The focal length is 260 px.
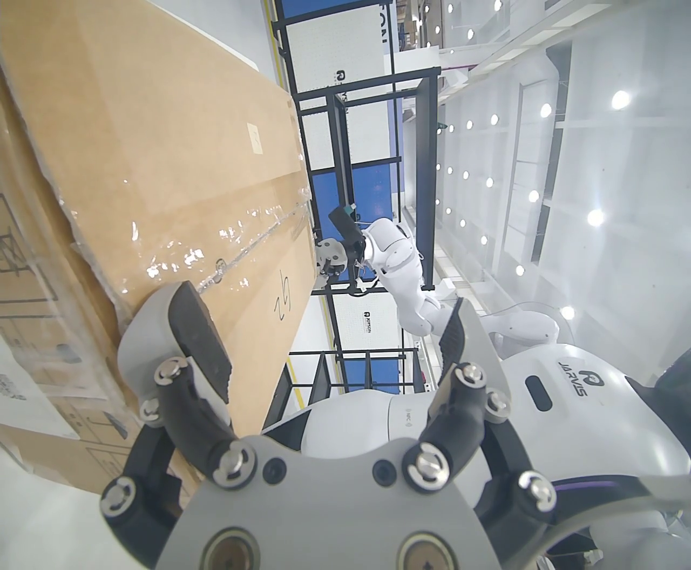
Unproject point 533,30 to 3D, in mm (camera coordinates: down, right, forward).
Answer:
(-3067, 2412, 2698)

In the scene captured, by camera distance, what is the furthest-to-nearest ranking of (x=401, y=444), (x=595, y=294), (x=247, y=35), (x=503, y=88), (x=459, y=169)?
(x=459, y=169)
(x=503, y=88)
(x=595, y=294)
(x=247, y=35)
(x=401, y=444)

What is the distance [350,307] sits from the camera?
11.948ft

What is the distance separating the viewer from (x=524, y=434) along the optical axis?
1.232 ft

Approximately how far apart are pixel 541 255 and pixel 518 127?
208.4 centimetres

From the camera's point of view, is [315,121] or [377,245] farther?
[315,121]

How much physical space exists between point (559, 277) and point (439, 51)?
3.874m

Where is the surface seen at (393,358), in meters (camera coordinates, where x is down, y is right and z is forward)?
(0.768, 0.704, 2.880)

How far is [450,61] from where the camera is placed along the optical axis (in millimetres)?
3868

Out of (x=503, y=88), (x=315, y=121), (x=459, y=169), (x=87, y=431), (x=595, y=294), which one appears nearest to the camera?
(x=87, y=431)

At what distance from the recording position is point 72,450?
0.393ft

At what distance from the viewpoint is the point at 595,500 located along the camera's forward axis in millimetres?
303

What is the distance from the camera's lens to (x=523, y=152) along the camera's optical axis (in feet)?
12.957

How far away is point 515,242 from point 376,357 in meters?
3.361

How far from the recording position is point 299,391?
2.340m

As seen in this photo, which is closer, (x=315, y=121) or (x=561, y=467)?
(x=561, y=467)

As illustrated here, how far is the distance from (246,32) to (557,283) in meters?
4.826

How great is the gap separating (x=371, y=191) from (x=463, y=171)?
3.481 metres

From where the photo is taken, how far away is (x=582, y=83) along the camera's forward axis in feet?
9.354

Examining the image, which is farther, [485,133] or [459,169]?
[459,169]

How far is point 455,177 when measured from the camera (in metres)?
5.548

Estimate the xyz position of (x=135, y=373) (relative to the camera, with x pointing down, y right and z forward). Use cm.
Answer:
(2.6, -6.0, 7.7)

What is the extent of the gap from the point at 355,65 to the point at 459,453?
10.905 ft
